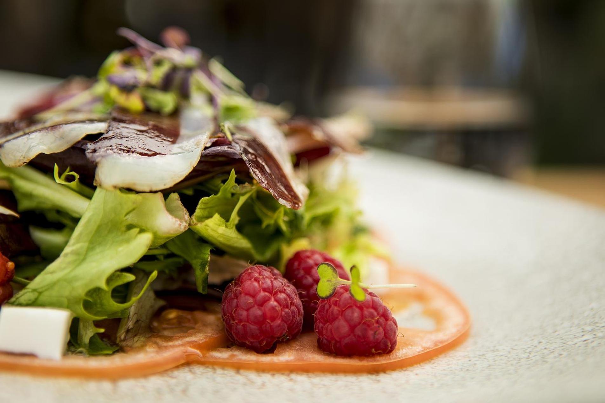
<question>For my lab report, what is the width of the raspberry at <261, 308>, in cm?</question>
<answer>~2.0 centimeters</answer>
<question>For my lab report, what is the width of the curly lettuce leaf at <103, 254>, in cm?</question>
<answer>~3.2 centimeters</answer>
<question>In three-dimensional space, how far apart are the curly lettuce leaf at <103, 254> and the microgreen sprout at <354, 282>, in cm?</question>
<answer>~5.7 centimeters</answer>
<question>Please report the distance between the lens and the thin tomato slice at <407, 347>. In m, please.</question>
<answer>~0.213 meters</answer>
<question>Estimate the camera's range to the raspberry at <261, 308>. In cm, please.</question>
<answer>~20.3 centimeters</answer>
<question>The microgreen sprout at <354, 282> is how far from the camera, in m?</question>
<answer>~0.200 meters</answer>
